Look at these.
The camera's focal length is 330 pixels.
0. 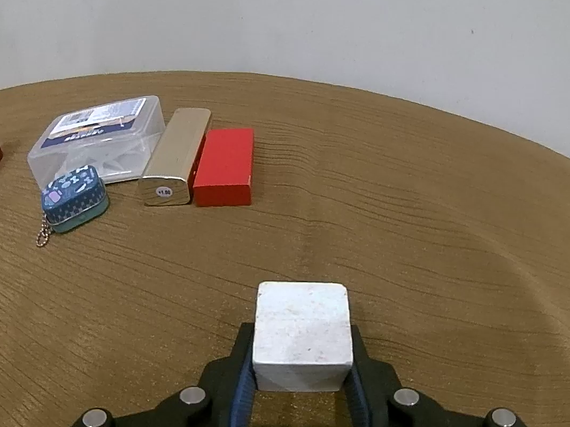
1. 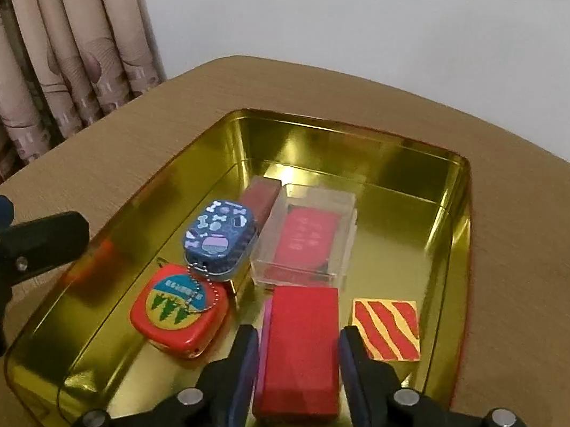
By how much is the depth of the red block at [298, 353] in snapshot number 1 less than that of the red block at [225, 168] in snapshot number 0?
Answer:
0.037 m
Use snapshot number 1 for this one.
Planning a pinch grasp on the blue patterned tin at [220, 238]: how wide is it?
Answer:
0.035 m
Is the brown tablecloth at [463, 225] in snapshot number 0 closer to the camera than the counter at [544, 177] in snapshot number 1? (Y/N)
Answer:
Y
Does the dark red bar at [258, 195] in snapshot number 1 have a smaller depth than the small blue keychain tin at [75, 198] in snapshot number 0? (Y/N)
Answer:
N
